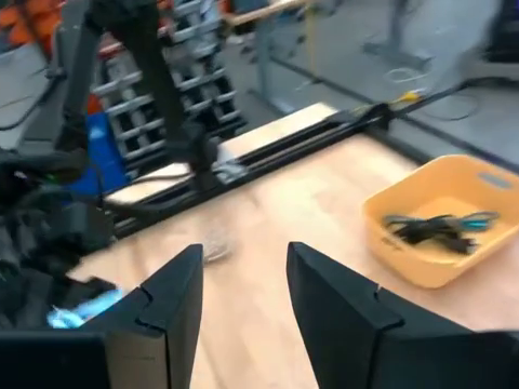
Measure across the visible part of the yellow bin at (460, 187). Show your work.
True size ≈ 21.8 cm
Opposite edges: (378, 258), (516, 175)
Size in pixels = √((516 − 378)² + (258 − 175)²) = 161 px
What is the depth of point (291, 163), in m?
0.760
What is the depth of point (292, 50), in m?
3.713
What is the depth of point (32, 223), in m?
0.327
